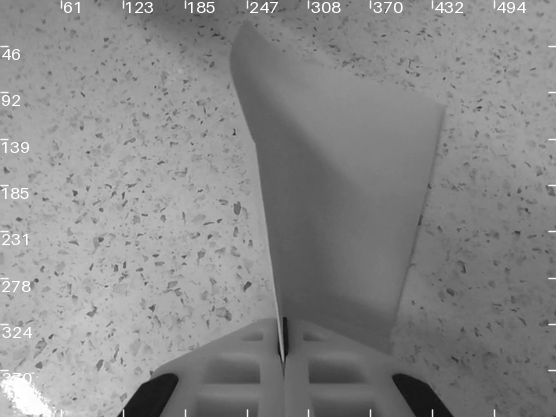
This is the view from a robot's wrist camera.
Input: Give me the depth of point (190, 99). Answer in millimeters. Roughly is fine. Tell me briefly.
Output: Along the camera's viewing axis, point (190, 99) is 149 millimetres out.
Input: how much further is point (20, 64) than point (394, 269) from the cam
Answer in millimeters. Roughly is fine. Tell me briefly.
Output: Seen from the camera, point (20, 64) lies further off than point (394, 269) by about 34 millimetres.
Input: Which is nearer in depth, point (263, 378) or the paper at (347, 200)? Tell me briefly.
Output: Of point (263, 378) and the paper at (347, 200), the camera is closer to point (263, 378).
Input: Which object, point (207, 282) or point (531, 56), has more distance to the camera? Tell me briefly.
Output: Seen from the camera, of point (207, 282) and point (531, 56) the further one is point (531, 56).
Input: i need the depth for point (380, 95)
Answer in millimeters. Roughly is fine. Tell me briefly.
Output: Along the camera's viewing axis, point (380, 95) is 149 millimetres out.
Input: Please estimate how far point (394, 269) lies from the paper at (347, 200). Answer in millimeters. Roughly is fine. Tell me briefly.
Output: Point (394, 269) and the paper at (347, 200) sit about 30 millimetres from each other.
